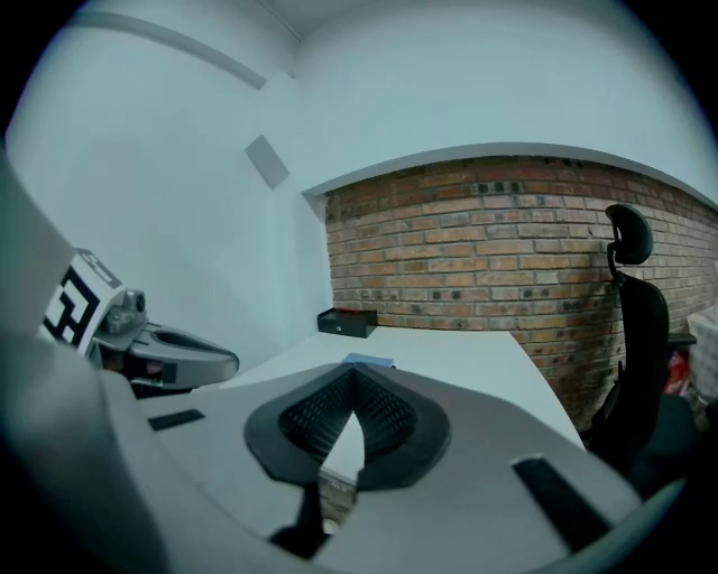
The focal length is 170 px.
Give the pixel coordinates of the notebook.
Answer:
(370, 360)

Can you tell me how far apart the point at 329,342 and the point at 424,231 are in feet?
1.915

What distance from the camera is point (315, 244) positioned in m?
0.792

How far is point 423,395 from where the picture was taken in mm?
66

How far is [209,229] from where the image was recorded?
479 mm

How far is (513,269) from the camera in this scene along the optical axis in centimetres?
50.4

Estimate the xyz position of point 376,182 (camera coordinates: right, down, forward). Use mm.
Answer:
(82, -454, 702)

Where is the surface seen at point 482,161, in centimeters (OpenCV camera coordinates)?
(49.3, -47.5, 49.6)

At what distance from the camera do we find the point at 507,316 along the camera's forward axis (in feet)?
1.722

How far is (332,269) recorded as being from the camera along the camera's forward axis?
85.7cm

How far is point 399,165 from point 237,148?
0.704 metres

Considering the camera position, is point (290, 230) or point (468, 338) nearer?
point (468, 338)

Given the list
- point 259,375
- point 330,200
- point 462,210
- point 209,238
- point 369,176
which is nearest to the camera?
point 259,375

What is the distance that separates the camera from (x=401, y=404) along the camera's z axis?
0.066 m

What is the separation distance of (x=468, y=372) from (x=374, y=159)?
74.5cm

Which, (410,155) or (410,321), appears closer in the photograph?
(410,155)

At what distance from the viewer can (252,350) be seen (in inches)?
24.03

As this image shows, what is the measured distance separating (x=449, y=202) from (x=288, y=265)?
0.713 metres
